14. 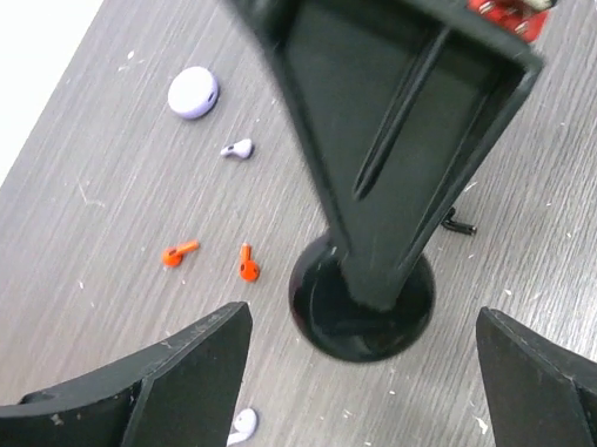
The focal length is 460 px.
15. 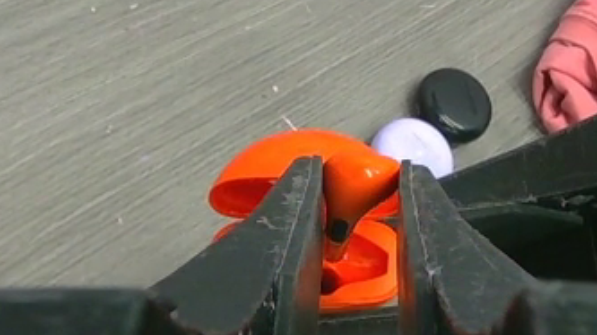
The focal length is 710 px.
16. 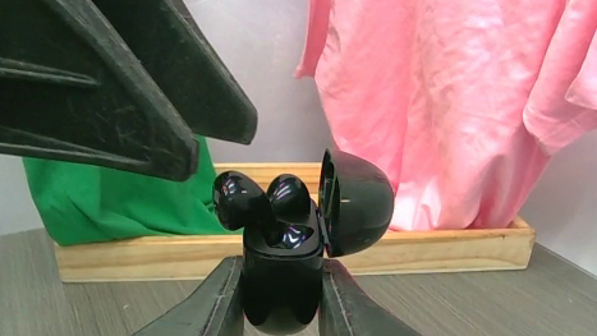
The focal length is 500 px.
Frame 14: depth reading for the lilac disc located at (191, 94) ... 16.3 inches
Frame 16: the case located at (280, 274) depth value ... 4.7 inches
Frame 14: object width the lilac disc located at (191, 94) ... 2.0 inches
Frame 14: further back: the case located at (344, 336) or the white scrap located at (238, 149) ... The white scrap
